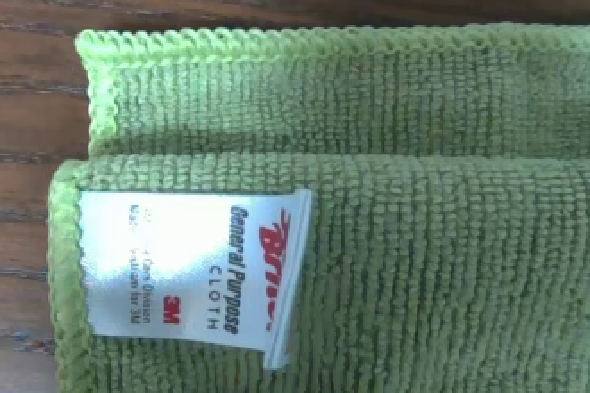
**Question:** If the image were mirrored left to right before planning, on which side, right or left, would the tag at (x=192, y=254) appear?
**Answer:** right

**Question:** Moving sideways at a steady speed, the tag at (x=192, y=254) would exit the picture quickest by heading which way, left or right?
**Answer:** left

